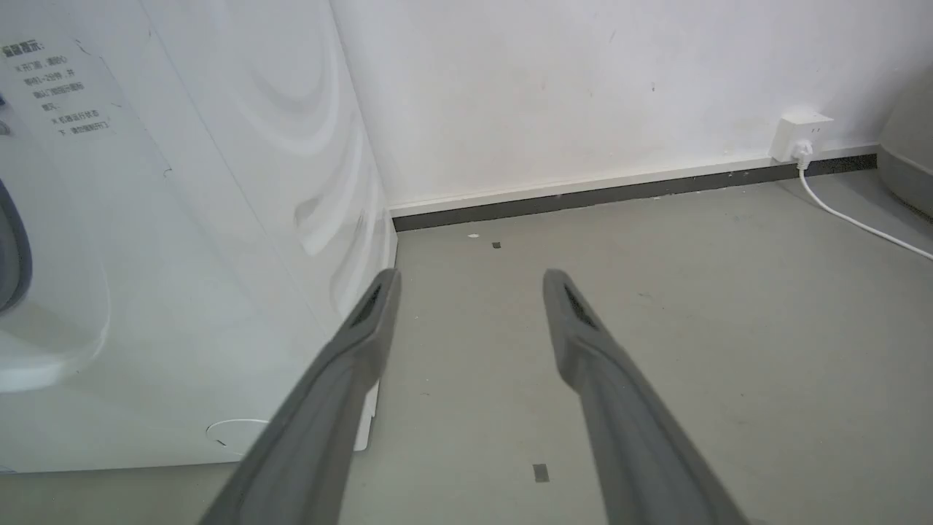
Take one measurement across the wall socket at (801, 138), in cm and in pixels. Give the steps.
Real size ~ 9.9 cm
Endpoints: (777, 129), (822, 146)
Size in pixels = sqrt((822 - 777)**2 + (146 - 129)**2) = 48 px
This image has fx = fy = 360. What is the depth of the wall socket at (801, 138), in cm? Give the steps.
Distance from the camera = focal length * real size / size in pixels = 360 * 9.9 / 48 = 74.2 cm
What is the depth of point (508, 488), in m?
0.430
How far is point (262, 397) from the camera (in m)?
0.357
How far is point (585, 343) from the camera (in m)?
0.084
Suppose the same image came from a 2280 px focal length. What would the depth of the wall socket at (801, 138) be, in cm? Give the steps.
Distance from the camera = focal length * real size / size in pixels = 2280 * 9.9 / 48 = 470.2 cm
